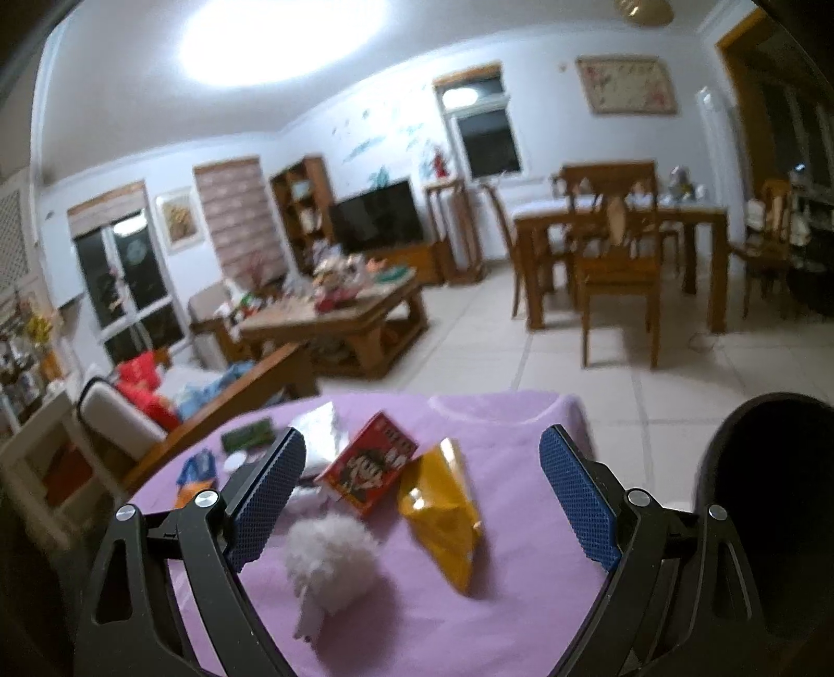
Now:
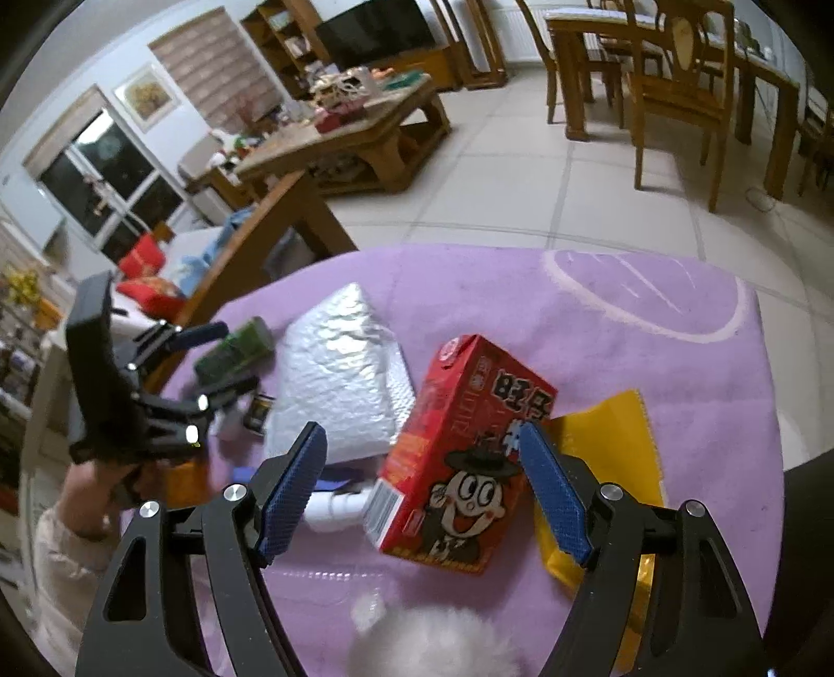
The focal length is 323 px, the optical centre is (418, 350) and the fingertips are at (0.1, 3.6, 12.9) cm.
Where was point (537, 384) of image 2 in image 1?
[408, 436]
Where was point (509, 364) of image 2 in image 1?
[394, 425]
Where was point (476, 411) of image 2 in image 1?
[373, 439]
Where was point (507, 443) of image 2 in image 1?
[386, 457]
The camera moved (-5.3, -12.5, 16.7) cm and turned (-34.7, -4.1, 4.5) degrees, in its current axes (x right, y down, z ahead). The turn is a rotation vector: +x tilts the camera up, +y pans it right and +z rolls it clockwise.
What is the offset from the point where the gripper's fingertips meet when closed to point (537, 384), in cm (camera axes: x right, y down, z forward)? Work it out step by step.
In image 1: (408, 436)
Lens distortion: small
With the camera's turn undone = (408, 436) rotated by (34.7, 4.1, -4.5) degrees = (431, 233)
Disparity in y = 233 - 384 = -151 px
Pixels from centre = 233 - 350 = -117 px
Depth = (focal length × move down - pixels from centre × move ahead) / disparity = (323 × (-12.5) - (-117) × 16.7) / (-151) = (-4037.5 - (-1953.9)) / (-151) = -2083.6 / (-151) = 13.8 cm
Right of the camera ≈ 5.4 cm
Down from the camera ≈ 1.5 cm
Offset = (right, down, depth) - fingertips = (5.4, 1.5, 13.8) - (0.1, 3.6, 12.9) = (5.3, -2.1, 0.9) cm
Is that point where the fingertips would close? no
